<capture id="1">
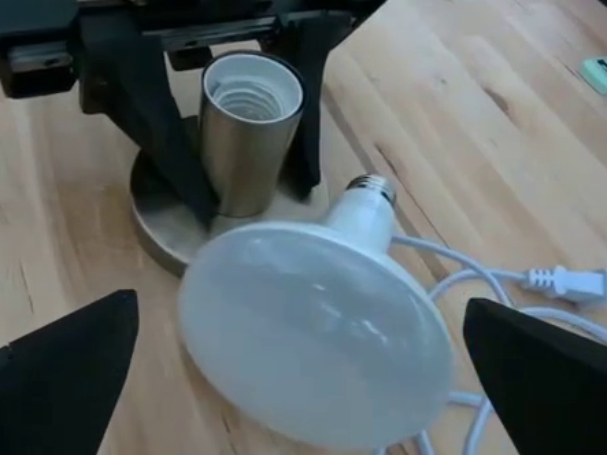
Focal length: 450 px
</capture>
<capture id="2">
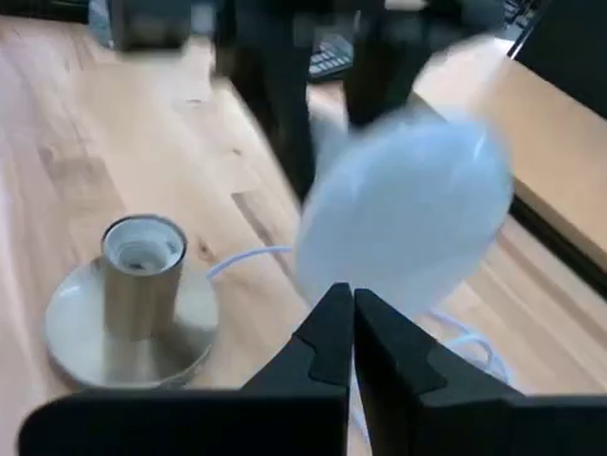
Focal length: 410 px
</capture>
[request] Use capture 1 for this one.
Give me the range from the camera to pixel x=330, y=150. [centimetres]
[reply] around 27.7 cm
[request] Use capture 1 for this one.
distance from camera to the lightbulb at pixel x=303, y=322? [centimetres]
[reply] around 14.7 cm
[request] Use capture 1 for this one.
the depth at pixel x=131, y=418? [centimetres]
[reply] around 17.5 cm
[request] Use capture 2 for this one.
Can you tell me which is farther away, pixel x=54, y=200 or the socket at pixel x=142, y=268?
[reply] pixel x=54, y=200
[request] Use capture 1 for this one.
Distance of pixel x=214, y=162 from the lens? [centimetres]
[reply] around 19.3 cm
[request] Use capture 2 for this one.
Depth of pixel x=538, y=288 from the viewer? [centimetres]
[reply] around 43.5 cm
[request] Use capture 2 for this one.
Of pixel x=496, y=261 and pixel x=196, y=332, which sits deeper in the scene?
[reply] pixel x=496, y=261
